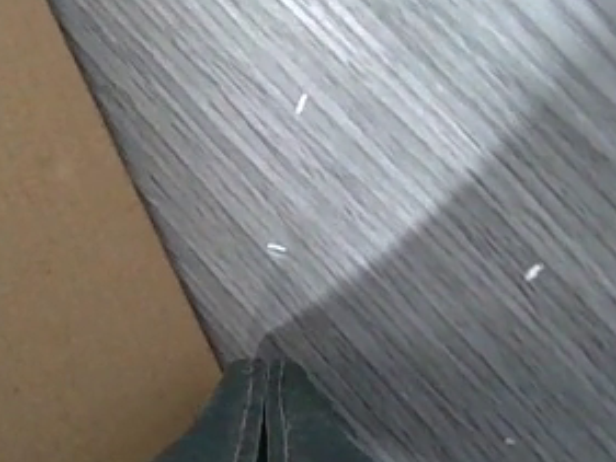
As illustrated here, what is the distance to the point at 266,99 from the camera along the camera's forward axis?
0.449ft

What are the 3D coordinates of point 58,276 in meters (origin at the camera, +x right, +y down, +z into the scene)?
(-0.039, 0.007, 0.132)

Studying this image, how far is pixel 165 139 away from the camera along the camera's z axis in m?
0.149

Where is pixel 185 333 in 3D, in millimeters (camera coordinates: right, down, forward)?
(-22, 19, 153)

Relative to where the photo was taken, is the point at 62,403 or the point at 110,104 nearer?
the point at 62,403

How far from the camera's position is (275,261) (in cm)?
14.5

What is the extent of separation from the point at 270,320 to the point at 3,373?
0.048 m

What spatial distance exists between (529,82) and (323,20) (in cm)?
3.2

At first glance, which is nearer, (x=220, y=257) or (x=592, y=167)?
(x=592, y=167)

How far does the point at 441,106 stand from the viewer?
0.405ft

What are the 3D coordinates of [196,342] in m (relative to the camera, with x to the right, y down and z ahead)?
(-0.020, 0.020, 0.155)

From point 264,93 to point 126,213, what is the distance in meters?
0.034

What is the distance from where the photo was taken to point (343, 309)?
5.54 inches

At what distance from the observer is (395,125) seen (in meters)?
0.128

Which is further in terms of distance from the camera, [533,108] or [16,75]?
[16,75]

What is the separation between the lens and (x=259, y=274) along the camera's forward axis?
5.79 inches

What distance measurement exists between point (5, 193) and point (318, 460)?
0.213 ft

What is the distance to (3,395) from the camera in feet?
0.382

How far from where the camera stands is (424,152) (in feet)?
0.415

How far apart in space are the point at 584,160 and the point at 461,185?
1.7 cm

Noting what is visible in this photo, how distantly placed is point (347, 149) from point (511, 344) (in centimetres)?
3.8
